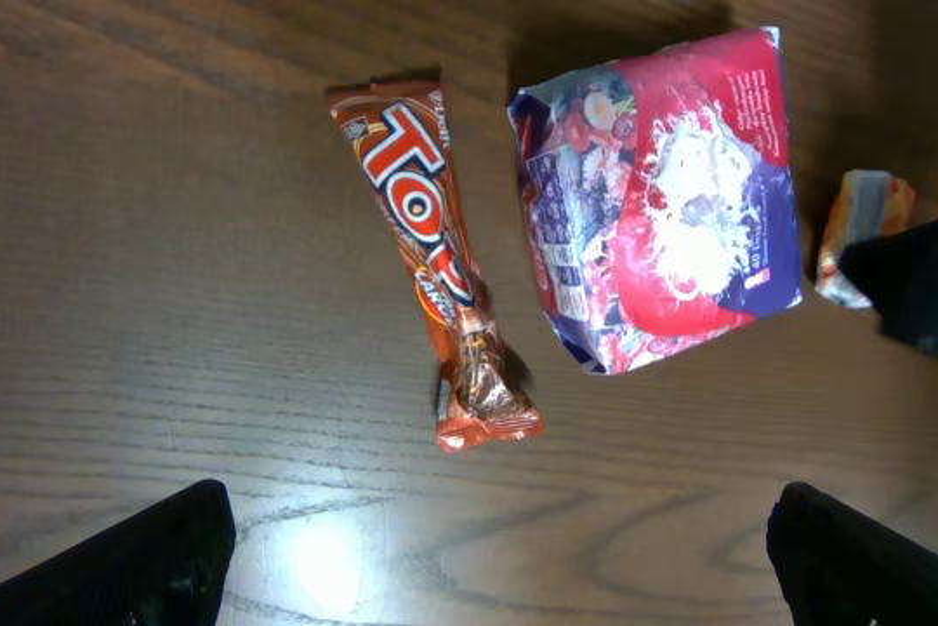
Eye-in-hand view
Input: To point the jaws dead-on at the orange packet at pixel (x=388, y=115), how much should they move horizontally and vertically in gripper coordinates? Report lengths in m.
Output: 0.046 m left; 0.043 m up
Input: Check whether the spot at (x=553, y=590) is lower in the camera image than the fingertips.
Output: yes
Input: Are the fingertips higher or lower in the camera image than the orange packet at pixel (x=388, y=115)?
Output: lower
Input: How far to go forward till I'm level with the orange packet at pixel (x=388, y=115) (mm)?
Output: 176 mm
